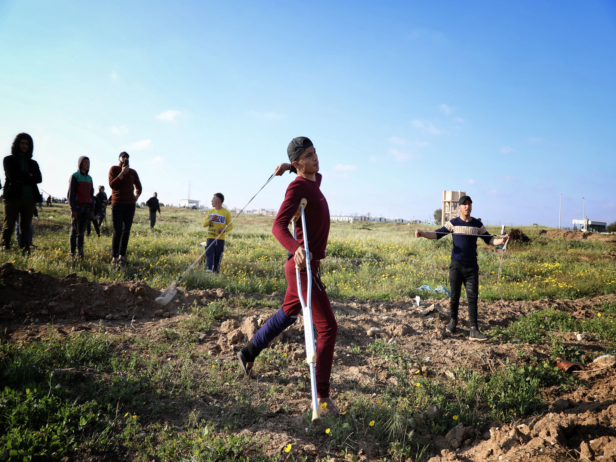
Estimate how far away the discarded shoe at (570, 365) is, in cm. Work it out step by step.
Edges: (552, 362), (584, 368)
True size parallel to the image plane ≈ 39.1 cm
Size in pixels = √((584 − 552)² + (368 − 362)²) = 33 px
Focal length ≈ 350 px
Depth = focal length × true size ÷ size in pixels = 350 × 39.1 ÷ 33 = 414.7 cm
